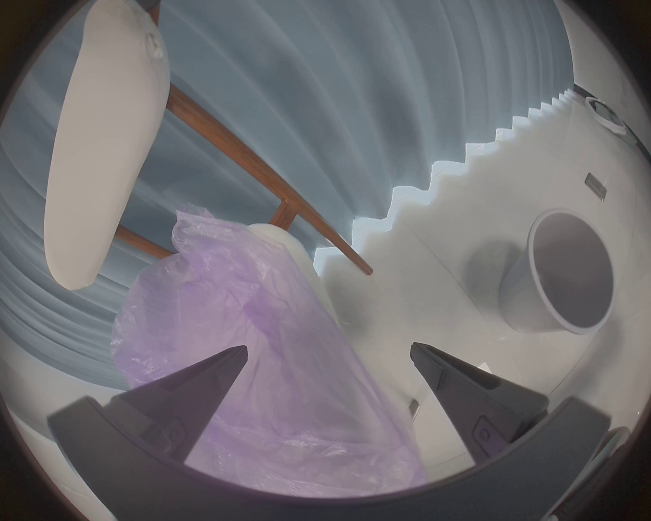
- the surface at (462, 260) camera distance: 440 millimeters
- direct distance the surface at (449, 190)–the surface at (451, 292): 386 millimeters
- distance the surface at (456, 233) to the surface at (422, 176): 222 millimeters
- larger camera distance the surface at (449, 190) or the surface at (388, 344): the surface at (449, 190)
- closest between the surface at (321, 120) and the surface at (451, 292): the surface at (321, 120)
